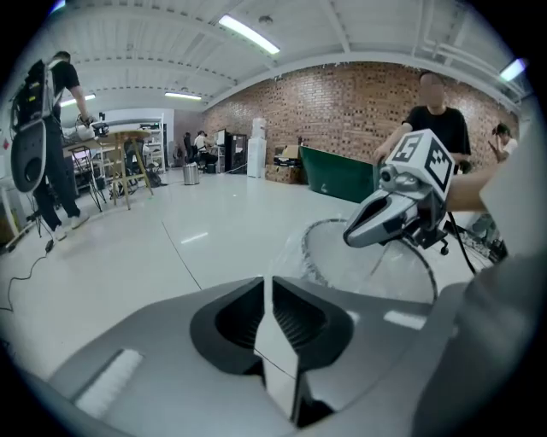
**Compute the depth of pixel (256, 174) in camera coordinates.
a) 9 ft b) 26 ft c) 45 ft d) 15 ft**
a) 9 ft

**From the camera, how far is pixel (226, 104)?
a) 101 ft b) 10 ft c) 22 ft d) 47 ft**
b) 10 ft

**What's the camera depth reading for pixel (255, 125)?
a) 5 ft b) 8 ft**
b) 8 ft

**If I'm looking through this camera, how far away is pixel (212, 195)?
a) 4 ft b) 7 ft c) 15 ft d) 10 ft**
a) 4 ft

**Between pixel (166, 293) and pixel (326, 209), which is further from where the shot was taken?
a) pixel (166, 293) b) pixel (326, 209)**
b) pixel (326, 209)

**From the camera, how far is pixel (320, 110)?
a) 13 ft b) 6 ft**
b) 6 ft

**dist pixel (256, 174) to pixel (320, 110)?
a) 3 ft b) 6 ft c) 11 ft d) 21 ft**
b) 6 ft

